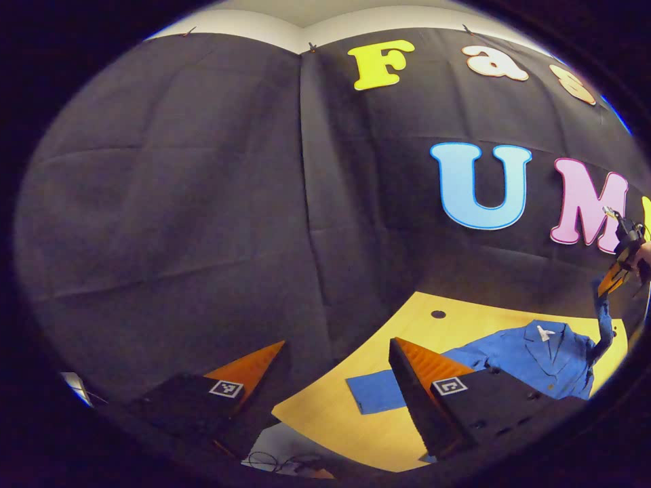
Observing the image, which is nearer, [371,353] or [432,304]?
[371,353]

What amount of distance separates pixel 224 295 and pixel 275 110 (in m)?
0.715

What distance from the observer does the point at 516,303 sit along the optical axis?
1.739 feet

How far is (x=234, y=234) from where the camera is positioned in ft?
1.895

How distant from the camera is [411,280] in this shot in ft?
2.609

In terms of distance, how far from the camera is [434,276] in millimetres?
727

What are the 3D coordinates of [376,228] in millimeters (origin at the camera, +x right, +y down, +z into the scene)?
(192, -70, 810)

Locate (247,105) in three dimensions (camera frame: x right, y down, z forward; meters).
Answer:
(-0.266, -0.525, 0.550)

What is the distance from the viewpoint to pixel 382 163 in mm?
699

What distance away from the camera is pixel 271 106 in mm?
608

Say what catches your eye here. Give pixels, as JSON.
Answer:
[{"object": "bench", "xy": [337, 420]}, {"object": "shirt", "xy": [530, 356]}]

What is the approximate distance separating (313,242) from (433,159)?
20.61 inches

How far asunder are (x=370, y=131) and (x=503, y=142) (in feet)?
1.511

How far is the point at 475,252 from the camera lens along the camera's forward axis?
1.965 feet

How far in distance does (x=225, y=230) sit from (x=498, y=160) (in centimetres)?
82.7

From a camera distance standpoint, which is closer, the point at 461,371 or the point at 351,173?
the point at 461,371

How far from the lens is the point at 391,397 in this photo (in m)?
0.321

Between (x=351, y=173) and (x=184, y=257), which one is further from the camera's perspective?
(x=351, y=173)
